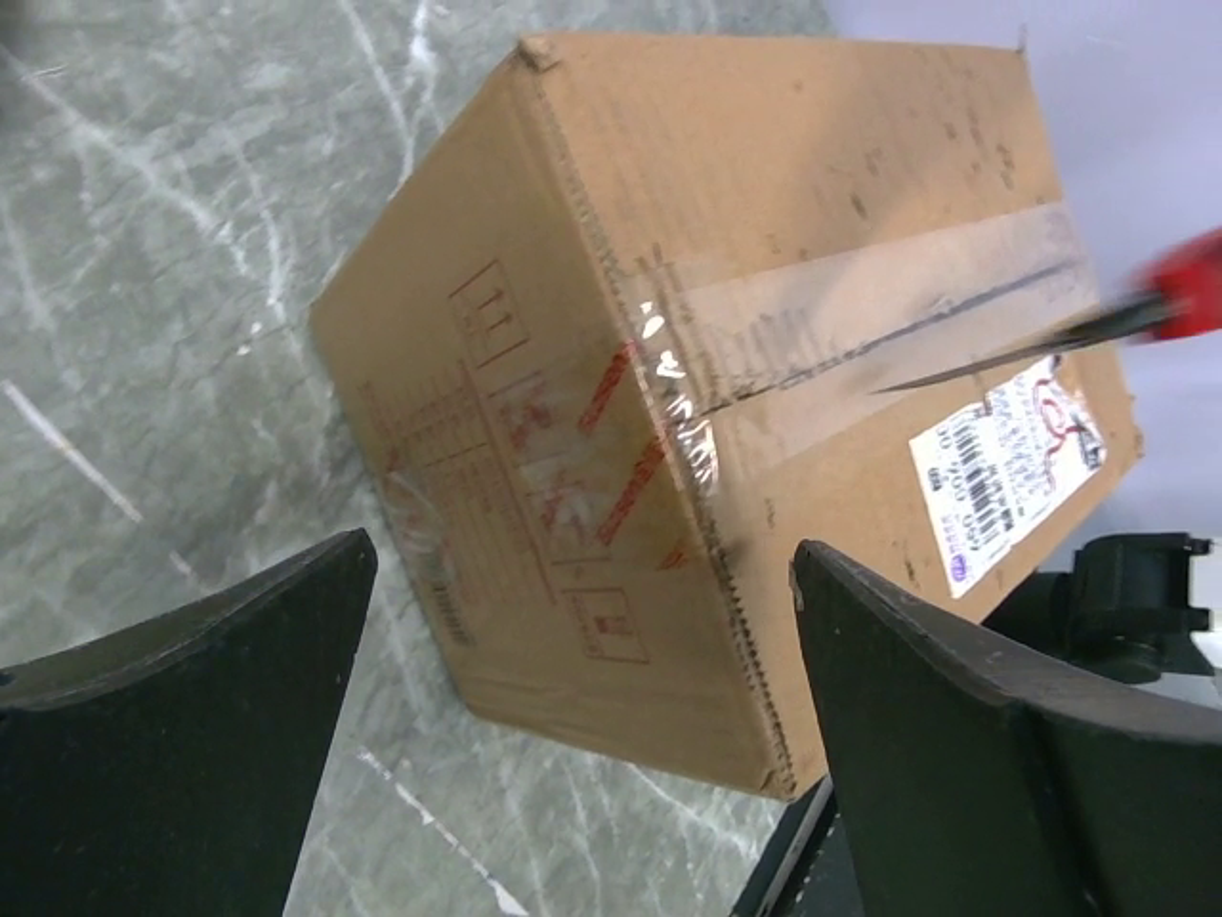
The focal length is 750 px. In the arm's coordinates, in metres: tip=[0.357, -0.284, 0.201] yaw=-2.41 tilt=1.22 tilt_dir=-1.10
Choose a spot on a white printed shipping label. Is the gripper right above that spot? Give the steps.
White printed shipping label: pixel (1007, 457)
Going straight down, the gripper lands at: (327, 603)
Gap right in the image: about 0.167 m
Gap up in the image: about 0.046 m
Image right, in the arm's axes = (cos(yaw), sin(yaw)) = (cos(-2.41), sin(-2.41)) = (-0.744, -0.668)
Image up, in the arm's axes = (-sin(yaw), cos(yaw)) = (0.668, -0.744)
Move = gap right * image right + gap up * image up = 0.167 * (-0.744, -0.668) + 0.046 * (0.668, -0.744) = (-0.094, -0.146) m
New position = tip + move = (0.357, -0.284) + (-0.094, -0.146) = (0.263, -0.430) m
Length of the move = sqrt((-0.094)^2 + (-0.146)^2) = 0.174 m
Lined up (within 0.02 m)? 0.174 >= 0.02, so no
